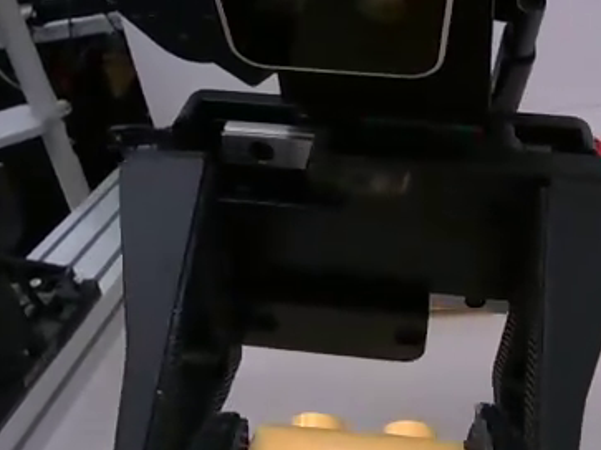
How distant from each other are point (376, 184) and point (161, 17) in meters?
0.118

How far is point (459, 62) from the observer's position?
5.47 inches

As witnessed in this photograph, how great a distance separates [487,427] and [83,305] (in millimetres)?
496

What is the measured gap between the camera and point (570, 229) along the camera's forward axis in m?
0.125

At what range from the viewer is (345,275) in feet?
0.544

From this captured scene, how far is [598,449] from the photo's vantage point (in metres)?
0.361

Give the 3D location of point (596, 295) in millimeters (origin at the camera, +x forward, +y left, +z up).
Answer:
(119, -56, -13)

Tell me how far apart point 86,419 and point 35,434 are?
34mm

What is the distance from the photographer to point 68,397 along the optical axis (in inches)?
19.48

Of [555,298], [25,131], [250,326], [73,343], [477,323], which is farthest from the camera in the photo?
[25,131]

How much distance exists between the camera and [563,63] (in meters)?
0.749

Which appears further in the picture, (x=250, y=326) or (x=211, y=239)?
(x=250, y=326)

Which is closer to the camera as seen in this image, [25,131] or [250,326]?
[250,326]

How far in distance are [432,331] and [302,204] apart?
1.155 ft

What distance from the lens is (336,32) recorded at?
4.76 inches

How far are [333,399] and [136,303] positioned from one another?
33.8cm

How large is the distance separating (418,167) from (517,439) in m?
0.072

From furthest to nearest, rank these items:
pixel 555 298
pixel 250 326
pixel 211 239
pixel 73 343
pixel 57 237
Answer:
pixel 57 237
pixel 73 343
pixel 250 326
pixel 211 239
pixel 555 298

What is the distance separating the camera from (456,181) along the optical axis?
0.139 meters

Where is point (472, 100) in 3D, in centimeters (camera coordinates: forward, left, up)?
(14.6, -4.0, 2.9)

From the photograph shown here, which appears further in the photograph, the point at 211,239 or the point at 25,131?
the point at 25,131

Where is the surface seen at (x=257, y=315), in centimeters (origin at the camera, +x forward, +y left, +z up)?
(17.5, 1.1, -2.4)

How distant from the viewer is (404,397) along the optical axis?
0.429 meters
